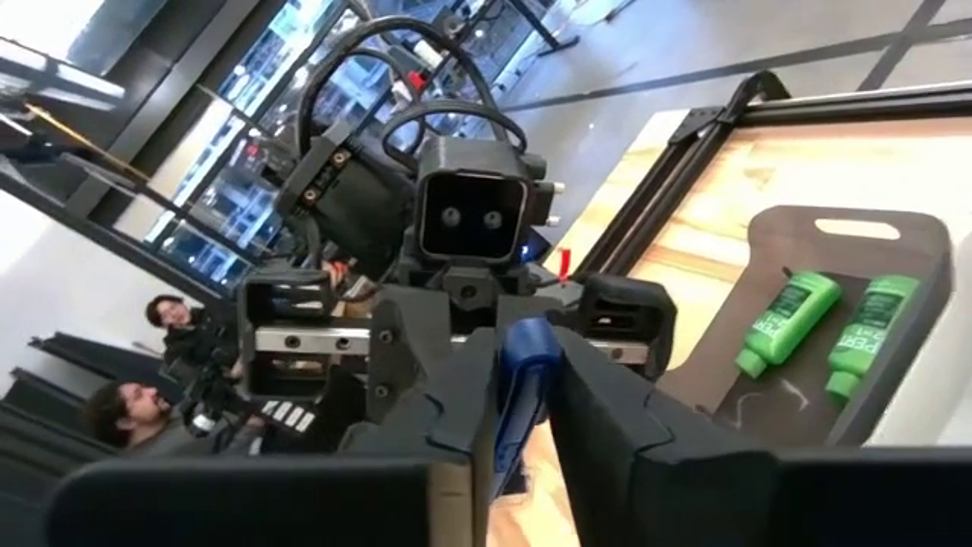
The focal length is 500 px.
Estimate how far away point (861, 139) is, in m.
0.477
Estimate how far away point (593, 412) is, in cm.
7.8
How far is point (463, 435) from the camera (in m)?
0.063
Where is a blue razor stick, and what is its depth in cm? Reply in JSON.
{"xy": [532, 350], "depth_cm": 9.1}
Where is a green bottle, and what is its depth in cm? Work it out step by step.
Position in the image: (808, 297)
Opposite edges: (741, 369), (823, 276)
Apparent size = sqrt((823 - 741)^2 + (369 - 276)^2) = 124 px
Physical size: about 9.8 cm
Distance = focal length * physical size / apparent size = 500 * 9.8 / 124 = 39.5 cm
